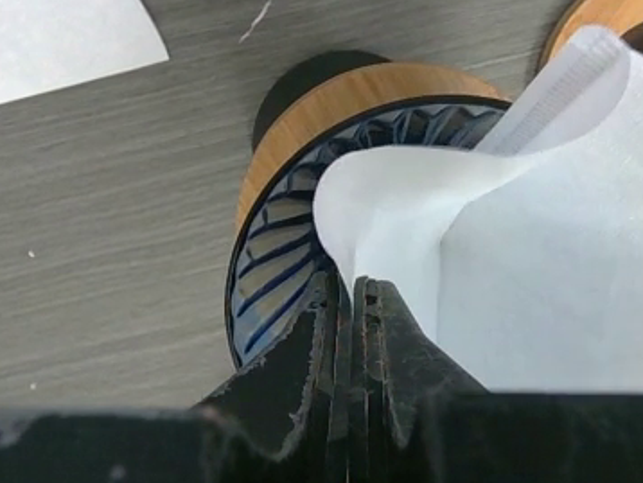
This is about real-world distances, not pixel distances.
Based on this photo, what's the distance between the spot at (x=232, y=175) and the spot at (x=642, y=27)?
20.7 centimetres
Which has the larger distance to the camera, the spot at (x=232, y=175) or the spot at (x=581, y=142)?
the spot at (x=232, y=175)
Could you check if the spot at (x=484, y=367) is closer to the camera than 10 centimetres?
nope
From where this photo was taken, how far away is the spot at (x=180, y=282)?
36.4 centimetres
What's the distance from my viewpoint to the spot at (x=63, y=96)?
33.3 centimetres
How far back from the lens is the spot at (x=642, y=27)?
31.5 centimetres
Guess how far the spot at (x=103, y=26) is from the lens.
32.1 centimetres
